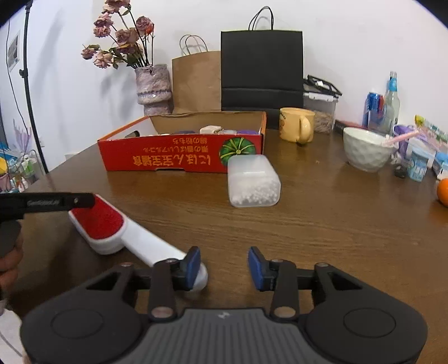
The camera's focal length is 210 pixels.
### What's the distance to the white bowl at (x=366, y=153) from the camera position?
It's about 32.5 cm away.

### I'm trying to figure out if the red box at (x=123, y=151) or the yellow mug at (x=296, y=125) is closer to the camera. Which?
It looks like the red box is nearer.

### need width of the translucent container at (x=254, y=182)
I'd put it at 6.6 cm.

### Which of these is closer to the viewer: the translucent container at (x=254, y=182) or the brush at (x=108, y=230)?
The brush is nearer.

